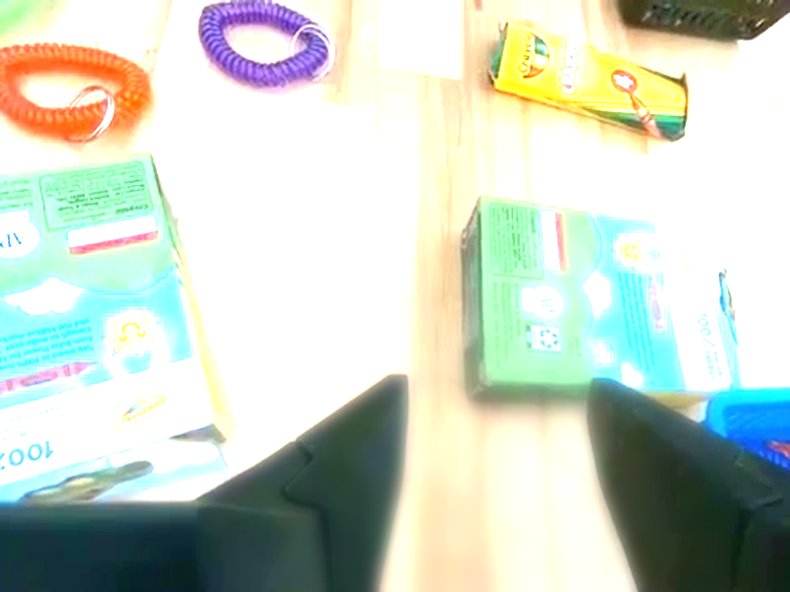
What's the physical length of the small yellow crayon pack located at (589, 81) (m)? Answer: 0.100 m
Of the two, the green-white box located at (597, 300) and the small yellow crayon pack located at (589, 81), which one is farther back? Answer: the small yellow crayon pack
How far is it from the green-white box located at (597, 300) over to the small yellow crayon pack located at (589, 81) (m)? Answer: 0.125 m
